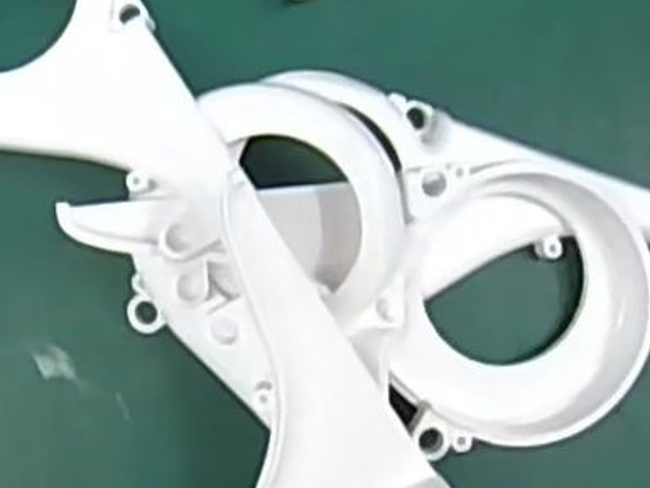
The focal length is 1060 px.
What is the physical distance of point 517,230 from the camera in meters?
0.189

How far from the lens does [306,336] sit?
159 millimetres

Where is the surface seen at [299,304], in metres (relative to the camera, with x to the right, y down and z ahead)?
(-0.004, 0.009, 0.158)

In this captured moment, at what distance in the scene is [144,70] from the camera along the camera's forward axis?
0.171 metres

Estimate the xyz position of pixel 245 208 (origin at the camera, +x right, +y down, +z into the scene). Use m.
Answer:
(-0.012, -0.005, 0.153)

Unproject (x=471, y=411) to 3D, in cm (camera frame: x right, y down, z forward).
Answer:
(2.3, 2.7, 18.2)

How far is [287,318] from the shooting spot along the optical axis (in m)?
0.158

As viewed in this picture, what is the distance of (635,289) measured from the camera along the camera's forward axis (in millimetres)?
186

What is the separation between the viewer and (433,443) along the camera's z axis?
0.179m

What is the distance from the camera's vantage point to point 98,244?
167 millimetres

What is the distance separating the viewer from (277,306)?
157 millimetres

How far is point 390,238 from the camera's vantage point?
0.560 ft
